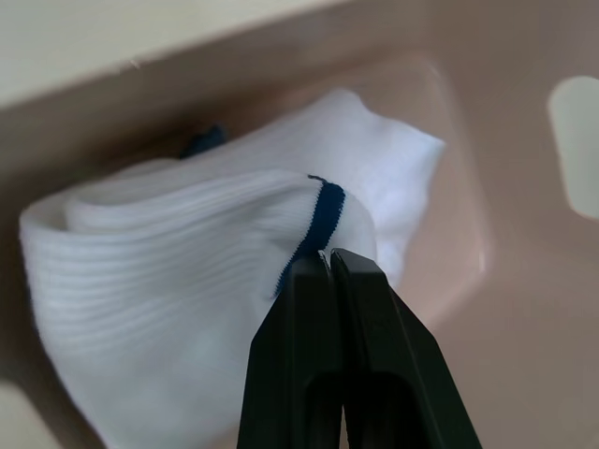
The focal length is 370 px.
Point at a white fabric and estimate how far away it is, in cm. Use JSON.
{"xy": [154, 262], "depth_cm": 9.1}
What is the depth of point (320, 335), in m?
0.06
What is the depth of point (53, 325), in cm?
9.0
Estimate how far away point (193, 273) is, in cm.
9.7
